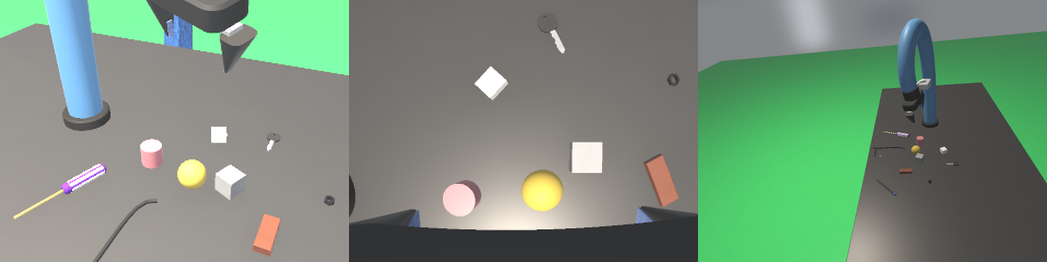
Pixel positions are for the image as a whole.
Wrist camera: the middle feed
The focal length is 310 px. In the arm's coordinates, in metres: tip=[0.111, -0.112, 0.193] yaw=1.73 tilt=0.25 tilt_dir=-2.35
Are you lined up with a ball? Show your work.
Ball: at (542, 190)
Going straight down, the gripper lands at: (537, 177)
Error right in the picture ≈ 0.004 m
Error up in the picture ≈ -0.011 m
Picture right, in the arm's axes = (cos(yaw), sin(yaw)) = (cos(1.73), sin(1.73)) = (-0.159, 0.987)
Picture up, in the arm's axes = (-sin(yaw), cos(yaw)) = (-0.987, -0.159)
Move = error right · picture right + error up · picture up = 0.004 · (-0.159, 0.987) + (-0.011) · (-0.987, -0.159) = (0.010, 0.006) m
Goal = tip + move = (0.111, -0.112) + (0.010, 0.006) = (0.121, -0.106) m
Length of the move = √(0.010² + 0.006²) = 0.012 m
Lined up (within 0.02 m)? 0.012 < 0.02, so yes
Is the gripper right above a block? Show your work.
Block: at (491, 83)
Going straight down, the gripper lands at: (537, 177)
Error right in the picture ≈ -0.048 m
Error up in the picture ≈ 0.097 m
Picture right, in the arm's axes = (cos(yaw), sin(yaw)) = (cos(1.73), sin(1.73)) = (-0.159, 0.987)
Picture up, in the arm's axes = (-sin(yaw), cos(yaw)) = (-0.987, -0.159)
Move = error right · picture right + error up · picture up = -0.048 · (-0.159, 0.987) + 0.097 · (-0.987, -0.159) = (-0.088, -0.063) m
Goal = tip + move = (0.111, -0.112) + (-0.088, -0.063) = (0.023, -0.175) m
Length of the move = √((-0.088)² + (-0.063)²) = 0.108 m
Lined up (within 0.02 m)? 0.108 ≥ 0.02, so no
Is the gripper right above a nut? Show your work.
Nut: at (676, 79)
Going straight down, the gripper lands at: (537, 177)
Error right in the picture ≈ 0.164 m
Error up in the picture ≈ 0.104 m
Picture right, in the arm's axes = (cos(yaw), sin(yaw)) = (cos(1.73), sin(1.73)) = (-0.159, 0.987)
Picture up, in the arm's axes = (-sin(yaw), cos(yaw)) = (-0.987, -0.159)
Move = error right · picture right + error up · picture up = 0.164 · (-0.159, 0.987) + 0.104 · (-0.987, -0.159) = (-0.129, 0.145) m
Goal = tip + move = (0.111, -0.112) + (-0.129, 0.145) = (-0.018, 0.033) m
Length of the move = √((-0.129)² + 0.145²) = 0.194 m
Lined up (within 0.02 m)? 0.194 ≥ 0.02, so no
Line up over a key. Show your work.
Key: at (551, 28)
Going straight down, the gripper lands at: (537, 177)
Error right in the picture ≈ 0.017 m
Error up in the picture ≈ 0.163 m
Picture right, in the arm's axes = (cos(yaw), sin(yaw)) = (cos(1.73), sin(1.73)) = (-0.159, 0.987)
Picture up, in the arm's axes = (-sin(yaw), cos(yaw)) = (-0.987, -0.159)
Move = error right · picture right + error up · picture up = 0.017 · (-0.159, 0.987) + 0.163 · (-0.987, -0.159) = (-0.164, -0.009) m
Goal = tip + move = (0.111, -0.112) + (-0.164, -0.009) = (-0.053, -0.121) m
Length of the move = √((-0.164)² + (-0.009)²) = 0.164 m
Lined up already (within 0.02 m)? 0.164 ≥ 0.02, so no
